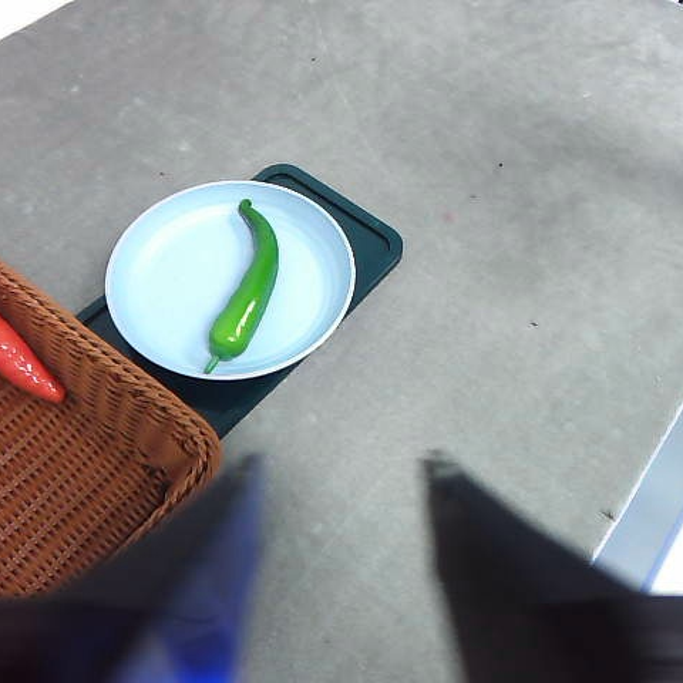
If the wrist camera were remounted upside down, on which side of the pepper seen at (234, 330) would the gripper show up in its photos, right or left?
left

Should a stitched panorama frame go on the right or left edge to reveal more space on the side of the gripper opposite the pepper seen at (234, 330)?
right

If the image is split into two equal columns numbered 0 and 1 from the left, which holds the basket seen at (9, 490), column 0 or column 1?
column 0

